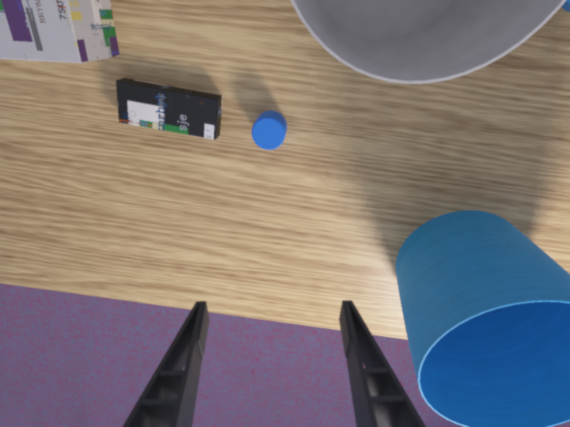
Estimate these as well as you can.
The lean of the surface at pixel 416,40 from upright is 14 deg.
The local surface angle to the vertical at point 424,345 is 0 deg.
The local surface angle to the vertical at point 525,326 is 4 deg.
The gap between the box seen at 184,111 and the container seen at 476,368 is 7.9 inches.
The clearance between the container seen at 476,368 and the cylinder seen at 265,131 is 6.0 inches.
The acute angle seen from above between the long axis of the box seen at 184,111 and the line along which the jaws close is 8 deg.
